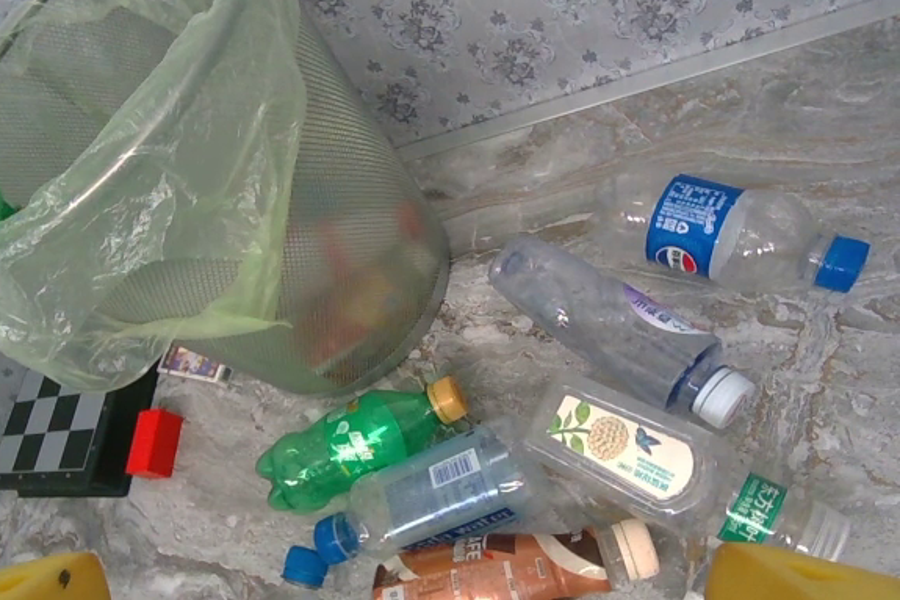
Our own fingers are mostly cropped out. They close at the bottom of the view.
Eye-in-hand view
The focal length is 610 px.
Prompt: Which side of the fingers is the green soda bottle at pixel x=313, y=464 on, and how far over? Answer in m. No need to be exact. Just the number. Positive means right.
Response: -0.06

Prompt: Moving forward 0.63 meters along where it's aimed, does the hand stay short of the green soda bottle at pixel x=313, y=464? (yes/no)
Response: no

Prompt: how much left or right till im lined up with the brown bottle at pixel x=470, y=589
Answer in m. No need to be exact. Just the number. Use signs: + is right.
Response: 0.04

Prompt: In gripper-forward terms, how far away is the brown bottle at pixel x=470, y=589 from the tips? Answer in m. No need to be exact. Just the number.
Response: 0.18

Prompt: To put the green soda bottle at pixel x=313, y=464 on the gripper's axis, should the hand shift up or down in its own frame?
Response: down

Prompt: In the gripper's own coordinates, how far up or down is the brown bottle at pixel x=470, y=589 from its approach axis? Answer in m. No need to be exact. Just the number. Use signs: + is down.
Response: 0.20

